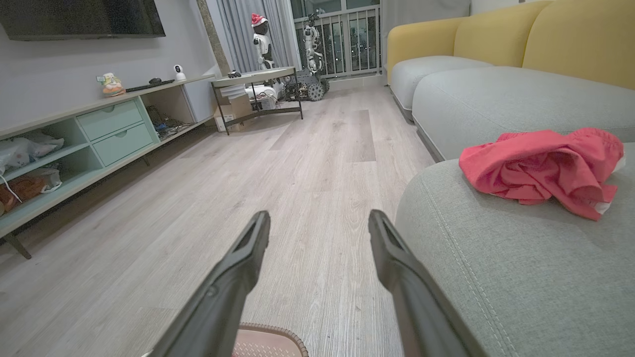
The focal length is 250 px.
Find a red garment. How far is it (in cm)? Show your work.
Position in the image: (539, 165)
Edge pixels: (531, 204), (547, 130)
Size in the image = √((547 - 531)² + (204 - 130)²) = 76 px
Physical size ≈ 9.9 cm
Depth = focal length × physical size / size in the image = 250 × 9.9 / 76 = 32.6 cm
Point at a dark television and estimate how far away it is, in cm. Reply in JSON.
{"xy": [49, 13], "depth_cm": 142.3}
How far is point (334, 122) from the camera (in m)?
2.243
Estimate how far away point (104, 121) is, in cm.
142.2
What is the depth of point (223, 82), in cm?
216.6
